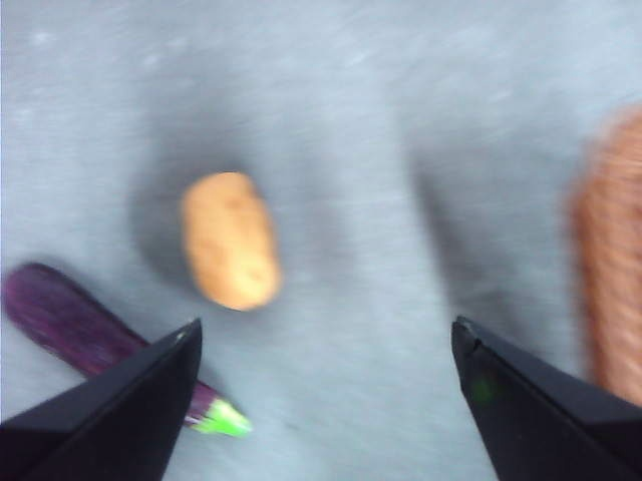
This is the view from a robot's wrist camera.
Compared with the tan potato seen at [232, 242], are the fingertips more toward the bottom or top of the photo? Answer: Bottom.
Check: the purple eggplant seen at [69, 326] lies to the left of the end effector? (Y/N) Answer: Y.
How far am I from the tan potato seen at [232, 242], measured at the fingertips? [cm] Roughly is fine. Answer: 18 centimeters.
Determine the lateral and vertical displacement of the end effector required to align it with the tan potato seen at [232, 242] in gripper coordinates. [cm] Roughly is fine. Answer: Left: 6 centimeters, down: 3 centimeters.
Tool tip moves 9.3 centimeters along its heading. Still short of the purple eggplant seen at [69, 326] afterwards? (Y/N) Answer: Y.
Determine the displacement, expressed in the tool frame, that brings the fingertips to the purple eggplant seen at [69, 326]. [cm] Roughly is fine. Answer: Left: 15 centimeters, down: 7 centimeters, forward: 12 centimeters.
